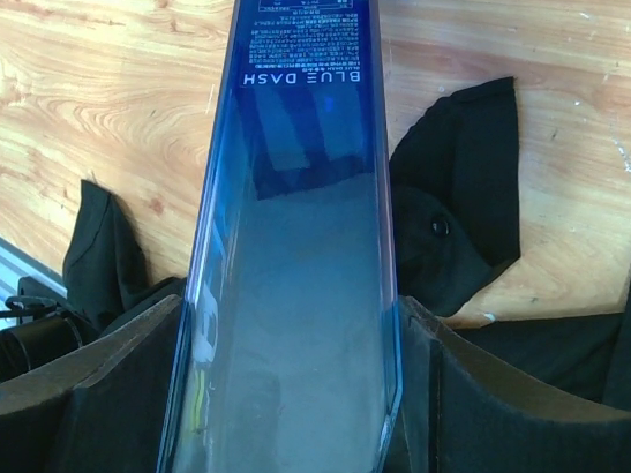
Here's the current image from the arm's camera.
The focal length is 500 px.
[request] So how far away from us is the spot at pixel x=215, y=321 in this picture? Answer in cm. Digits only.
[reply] 13.2
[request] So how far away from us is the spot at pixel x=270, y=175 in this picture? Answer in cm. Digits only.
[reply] 15.5
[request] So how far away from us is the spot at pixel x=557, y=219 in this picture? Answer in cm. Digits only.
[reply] 25.5
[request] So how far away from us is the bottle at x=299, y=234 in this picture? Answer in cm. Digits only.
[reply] 14.4
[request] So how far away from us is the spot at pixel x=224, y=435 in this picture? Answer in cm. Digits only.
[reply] 12.1
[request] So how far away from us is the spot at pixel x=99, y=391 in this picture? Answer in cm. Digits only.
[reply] 8.4
